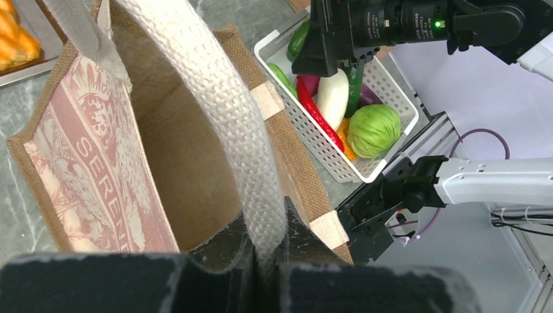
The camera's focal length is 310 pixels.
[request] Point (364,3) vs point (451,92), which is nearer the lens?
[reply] point (364,3)
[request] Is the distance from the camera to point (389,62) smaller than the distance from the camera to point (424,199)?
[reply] Nope
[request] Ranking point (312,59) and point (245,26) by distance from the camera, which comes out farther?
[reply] point (245,26)
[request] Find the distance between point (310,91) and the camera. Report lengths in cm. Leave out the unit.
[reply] 57.3
